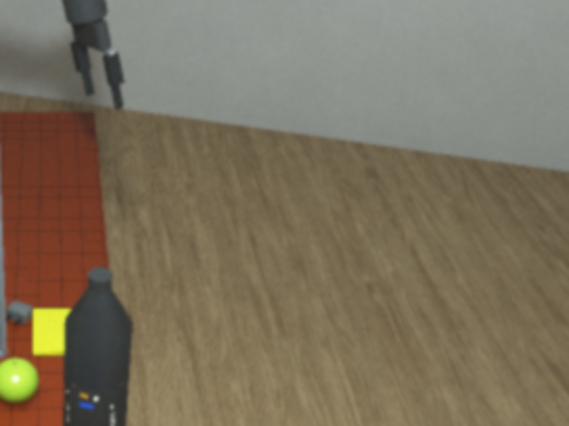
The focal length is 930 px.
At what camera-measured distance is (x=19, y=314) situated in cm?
146.2

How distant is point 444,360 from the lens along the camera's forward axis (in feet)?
8.665

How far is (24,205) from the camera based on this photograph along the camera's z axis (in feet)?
5.810

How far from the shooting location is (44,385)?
1.364 meters

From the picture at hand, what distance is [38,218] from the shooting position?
174.2 cm
